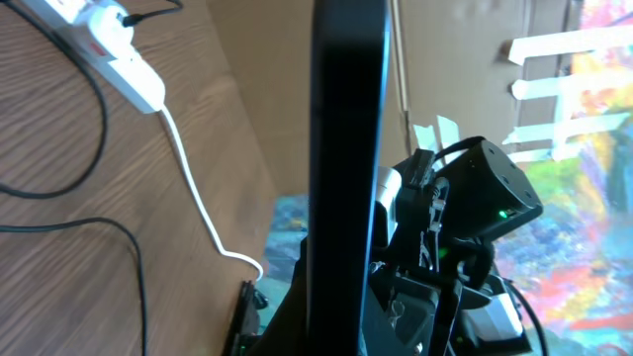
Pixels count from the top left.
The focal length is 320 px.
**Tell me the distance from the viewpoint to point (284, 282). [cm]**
129.7

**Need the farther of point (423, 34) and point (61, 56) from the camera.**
point (423, 34)

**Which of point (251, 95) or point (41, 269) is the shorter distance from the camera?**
point (41, 269)

